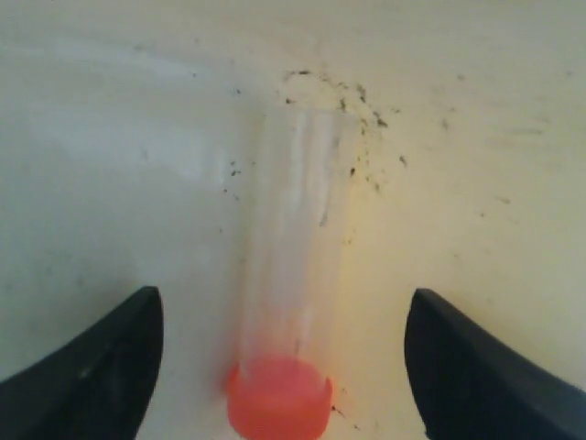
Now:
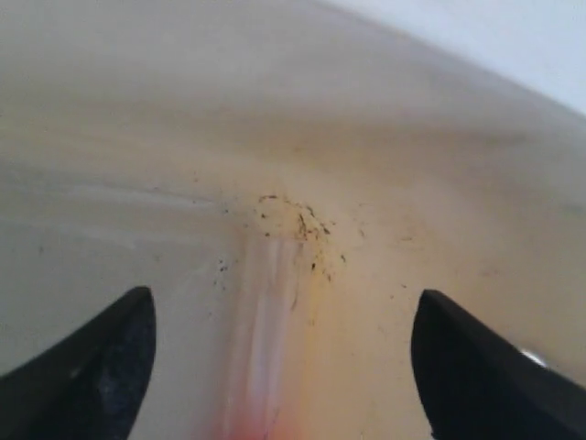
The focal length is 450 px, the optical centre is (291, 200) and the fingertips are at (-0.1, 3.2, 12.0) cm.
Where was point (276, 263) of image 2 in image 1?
[300, 165]
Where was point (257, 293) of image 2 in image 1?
[277, 204]
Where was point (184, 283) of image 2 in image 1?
[183, 191]
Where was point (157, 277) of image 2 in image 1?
[147, 183]
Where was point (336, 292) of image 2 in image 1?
[386, 206]
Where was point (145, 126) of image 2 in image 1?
out of view
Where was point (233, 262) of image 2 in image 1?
[246, 163]
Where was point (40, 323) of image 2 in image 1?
out of view
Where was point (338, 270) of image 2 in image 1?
[392, 178]
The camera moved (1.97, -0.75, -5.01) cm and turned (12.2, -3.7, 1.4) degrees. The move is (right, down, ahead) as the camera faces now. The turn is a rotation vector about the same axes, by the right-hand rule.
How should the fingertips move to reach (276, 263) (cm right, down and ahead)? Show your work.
Match in image 1: (300, 165)
Lens distortion: small
Without the rotation = (300, 165) rotated by (-12.2, 3.7, -1.4) degrees = (330, 261)
Shift in x = 330 - 276 = 54 px
Pixels from centre = 330 - 291 = 39 px
Depth = (focal length * move right - pixels from centre * move ahead) / shift = (450 * 1.97 - 39 * (-5.01)) / 54 = (886.5 - (-195.39)) / 54 = 1081.89 / 54 = 20.0 cm
Right of the camera = (x - centre x) * depth / focal length = (276 - 291) * 20.0 / 450 = -0.7 cm
Down from the camera = (y - centre y) * depth / focal length = (263 - 200) * 20.0 / 450 = 2.8 cm
Offset = (right, down, depth) - fingertips = (-0.7, 2.8, 20.0) - (-0.1, 3.2, 12.0) = (-0.6, -0.4, 8.0) cm
Between the fingers? no
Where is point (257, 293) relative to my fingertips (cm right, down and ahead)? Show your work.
Match in image 1: (277, 204)
Lens distortion: small
Without the rotation = (277, 204) rotated by (-12.2, 3.7, -1.4) degrees = (307, 302)
Shift in x = 307 - 257 = 50 px
Pixels from centre = 307 - 291 = 16 px
Depth = (focal length * move right - pixels from centre * move ahead) / shift = (450 * 1.97 - 16 * (-5.01)) / 50 = (886.5 - (-80.16)) / 50 = 966.66 / 50 = 19.3 cm
Right of the camera = (x - centre x) * depth / focal length = (257 - 291) * 19.3 / 450 = -1.5 cm
Down from the camera = (y - centre y) * depth / focal length = (293 - 200) * 19.3 / 450 = 4.0 cm
Offset = (right, down, depth) - fingertips = (-1.5, 4.0, 19.3) - (-0.1, 3.2, 12.0) = (-1.4, 0.8, 7.3) cm
Between the fingers? no
